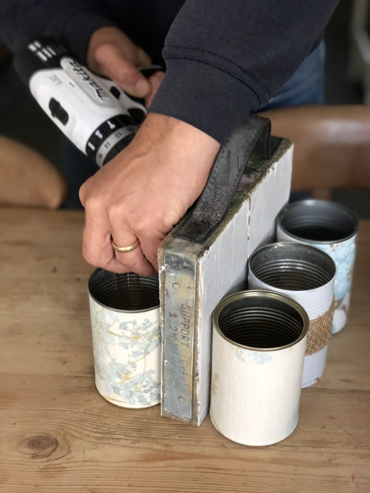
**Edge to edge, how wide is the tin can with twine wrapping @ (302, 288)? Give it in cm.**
7.6 cm

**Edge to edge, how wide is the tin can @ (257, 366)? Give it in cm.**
7.2 cm

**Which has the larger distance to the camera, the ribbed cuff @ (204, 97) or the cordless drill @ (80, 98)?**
the cordless drill

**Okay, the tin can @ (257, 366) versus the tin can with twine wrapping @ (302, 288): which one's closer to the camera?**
the tin can

